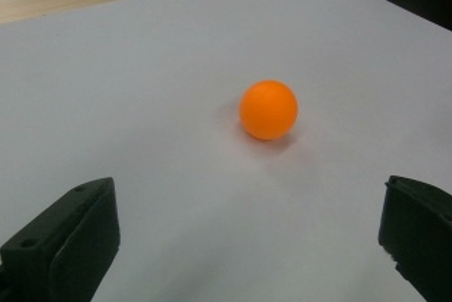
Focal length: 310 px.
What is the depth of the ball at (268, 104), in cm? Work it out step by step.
Real span ≈ 3.9 cm
Edge pixels: (268, 79), (268, 140)
Apparent span = 140 - 79 = 61 px
Depth = focal length · real span / apparent span = 310 · 3.9 / 61 = 19.8 cm
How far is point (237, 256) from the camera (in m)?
0.163
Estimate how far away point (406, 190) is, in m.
0.071
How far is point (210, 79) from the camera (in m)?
0.255
